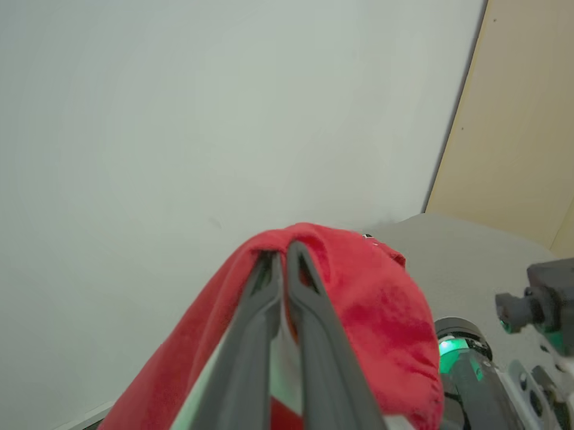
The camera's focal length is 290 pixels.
1. Straight-line distance, the point at (31, 89) to the point at (454, 302)? Use centimeters.
77.8 centimeters
2. Straight-line distance, the point at (45, 293) to the point at (521, 57)? Use centimeters.
174.4 centimeters
3. Straight-line distance, the point at (30, 295) to the point at (91, 335)? Use centimeters.
13.6 centimeters
4. Please report the distance between the lens and the point at (45, 293). Use centimeters.
43.0 centimeters
5. Check: the point at (30, 295) nearer than 90 centimeters to camera? Write 1 for yes and 0 for no.
1
6. Is it the point at (31, 89) or the point at (91, 335) that's closer to the camera?
The point at (31, 89)
